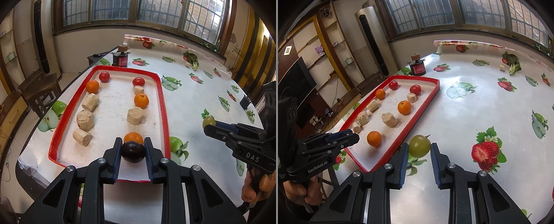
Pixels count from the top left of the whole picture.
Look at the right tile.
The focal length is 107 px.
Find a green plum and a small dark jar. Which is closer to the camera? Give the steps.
Green plum: pixel (419, 146), depth ≈ 11.4 cm
Small dark jar: pixel (418, 66), depth ≈ 37.2 cm
Compare the depths: 11.4 < 37.2
Answer: green plum
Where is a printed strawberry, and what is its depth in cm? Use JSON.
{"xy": [487, 153], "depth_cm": 15.7}
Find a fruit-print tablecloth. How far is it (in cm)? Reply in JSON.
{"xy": [468, 103], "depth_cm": 24.5}
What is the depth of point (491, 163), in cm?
14.2
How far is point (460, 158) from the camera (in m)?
0.168
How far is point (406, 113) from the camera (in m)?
0.272
